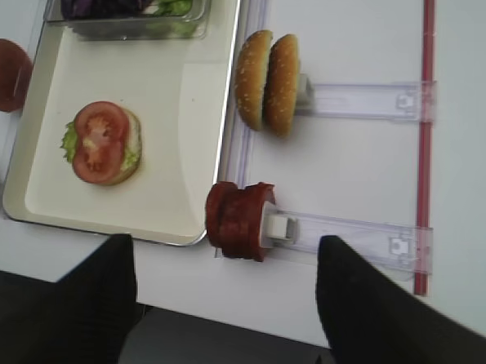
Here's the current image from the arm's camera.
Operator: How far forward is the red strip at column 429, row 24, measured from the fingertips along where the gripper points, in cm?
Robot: 30 centimetres
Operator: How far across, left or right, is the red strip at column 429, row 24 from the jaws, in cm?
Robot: 19 centimetres to the right
